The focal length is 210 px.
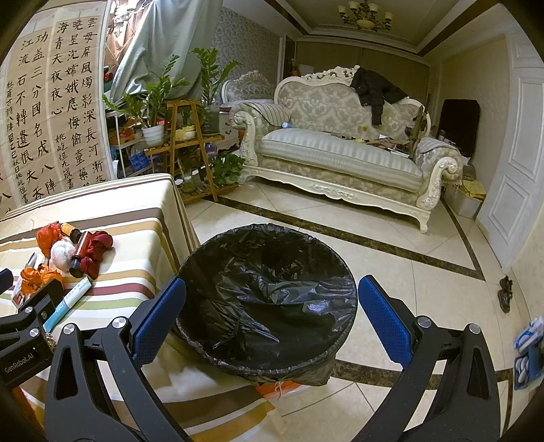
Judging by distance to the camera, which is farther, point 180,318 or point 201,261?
point 201,261

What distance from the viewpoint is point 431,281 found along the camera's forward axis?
948 mm

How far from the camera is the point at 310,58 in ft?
13.124

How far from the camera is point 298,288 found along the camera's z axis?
318mm

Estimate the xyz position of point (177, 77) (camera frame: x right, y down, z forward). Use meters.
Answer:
(-0.716, -1.063, 1.179)

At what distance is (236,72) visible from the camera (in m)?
2.715

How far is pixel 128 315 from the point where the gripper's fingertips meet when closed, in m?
0.151

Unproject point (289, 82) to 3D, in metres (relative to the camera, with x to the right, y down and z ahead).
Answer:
(0.181, -1.479, 1.907)

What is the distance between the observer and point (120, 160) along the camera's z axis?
1123 mm

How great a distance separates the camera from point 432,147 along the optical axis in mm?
1144

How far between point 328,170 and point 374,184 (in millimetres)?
353

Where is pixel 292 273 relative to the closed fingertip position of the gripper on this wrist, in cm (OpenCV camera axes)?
(3.7, 7.2, 27.9)

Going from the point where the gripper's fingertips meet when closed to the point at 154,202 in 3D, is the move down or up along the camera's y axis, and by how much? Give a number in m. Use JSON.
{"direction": "up", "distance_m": 0.066}

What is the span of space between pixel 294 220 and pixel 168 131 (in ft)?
3.434

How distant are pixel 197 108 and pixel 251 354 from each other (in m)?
1.328

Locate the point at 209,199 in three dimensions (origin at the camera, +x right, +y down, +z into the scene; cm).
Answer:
(-49.3, -16.0, 157.3)

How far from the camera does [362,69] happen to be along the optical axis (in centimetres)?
156.5

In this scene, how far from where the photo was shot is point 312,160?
1448 millimetres

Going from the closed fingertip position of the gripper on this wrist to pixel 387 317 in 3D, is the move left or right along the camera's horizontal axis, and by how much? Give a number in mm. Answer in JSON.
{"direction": "right", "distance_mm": 50}

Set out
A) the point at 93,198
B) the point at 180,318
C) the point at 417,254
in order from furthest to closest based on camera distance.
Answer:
the point at 417,254 → the point at 93,198 → the point at 180,318

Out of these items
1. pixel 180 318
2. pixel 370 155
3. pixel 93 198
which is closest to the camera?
pixel 180 318

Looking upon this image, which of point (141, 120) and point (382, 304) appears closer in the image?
point (382, 304)

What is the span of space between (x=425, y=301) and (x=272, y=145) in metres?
1.460

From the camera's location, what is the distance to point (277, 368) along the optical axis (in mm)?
191

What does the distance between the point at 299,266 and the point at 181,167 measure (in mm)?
1256

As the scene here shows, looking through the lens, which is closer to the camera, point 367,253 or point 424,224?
point 367,253

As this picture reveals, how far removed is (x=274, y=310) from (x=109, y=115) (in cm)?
137.3
